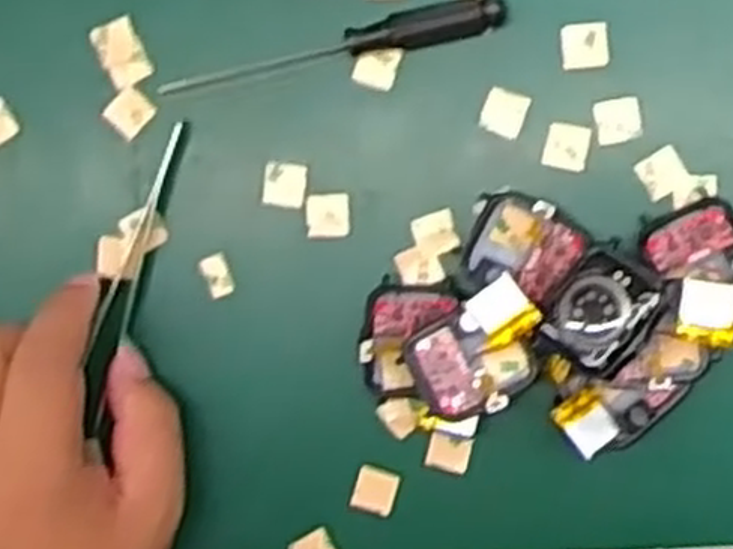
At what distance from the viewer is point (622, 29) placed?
397 millimetres

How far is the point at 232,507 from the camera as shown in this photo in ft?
1.462

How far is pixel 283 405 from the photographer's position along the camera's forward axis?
0.438 m

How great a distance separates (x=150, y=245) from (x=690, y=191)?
0.206 m

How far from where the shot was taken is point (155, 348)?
1.453 feet

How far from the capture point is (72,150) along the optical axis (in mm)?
465

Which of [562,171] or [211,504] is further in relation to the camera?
[211,504]

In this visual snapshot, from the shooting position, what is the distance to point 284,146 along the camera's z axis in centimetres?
42.6

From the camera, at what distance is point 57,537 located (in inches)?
15.52

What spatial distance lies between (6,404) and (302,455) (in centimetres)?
10.7

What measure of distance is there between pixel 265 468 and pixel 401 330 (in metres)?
0.081

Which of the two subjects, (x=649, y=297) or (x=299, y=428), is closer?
(x=649, y=297)

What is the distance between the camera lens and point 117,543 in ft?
1.346

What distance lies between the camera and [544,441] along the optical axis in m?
0.421

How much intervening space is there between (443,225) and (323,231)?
0.152 ft

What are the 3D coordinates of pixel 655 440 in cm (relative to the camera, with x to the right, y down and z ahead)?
(11.1, 6.4, 41.5)

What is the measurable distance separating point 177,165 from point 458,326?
12.6cm

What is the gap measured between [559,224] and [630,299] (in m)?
0.039

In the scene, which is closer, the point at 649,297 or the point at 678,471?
the point at 649,297

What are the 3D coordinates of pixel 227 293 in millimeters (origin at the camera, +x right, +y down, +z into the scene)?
(-53, 7, 438)

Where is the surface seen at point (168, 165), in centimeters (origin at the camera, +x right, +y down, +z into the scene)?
(-7.4, -4.1, 43.2)
